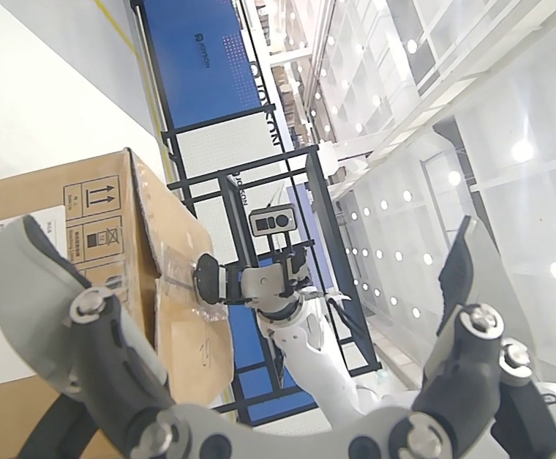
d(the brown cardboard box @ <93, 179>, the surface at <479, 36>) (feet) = 17.2
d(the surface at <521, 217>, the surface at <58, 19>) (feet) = 17.4
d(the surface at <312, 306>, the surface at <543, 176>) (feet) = 16.5
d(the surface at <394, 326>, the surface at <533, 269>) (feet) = 8.4
